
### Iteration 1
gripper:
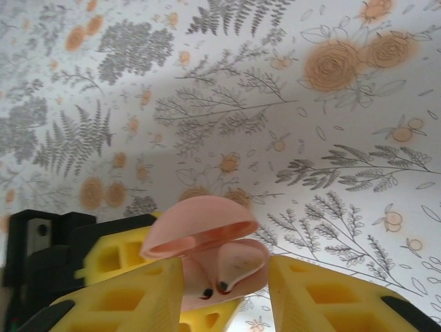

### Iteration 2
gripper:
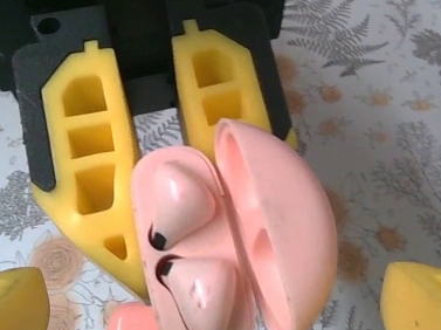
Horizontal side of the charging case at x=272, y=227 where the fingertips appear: left
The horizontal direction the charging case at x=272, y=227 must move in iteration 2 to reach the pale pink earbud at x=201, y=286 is left.
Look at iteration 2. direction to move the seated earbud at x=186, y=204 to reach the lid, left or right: right
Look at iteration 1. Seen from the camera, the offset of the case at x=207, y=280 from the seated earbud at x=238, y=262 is 1.2 cm to the left, 0.8 cm down and 0.3 cm forward.
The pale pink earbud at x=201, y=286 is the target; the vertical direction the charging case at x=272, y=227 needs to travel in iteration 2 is down.
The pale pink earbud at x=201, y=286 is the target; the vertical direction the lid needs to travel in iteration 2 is down.
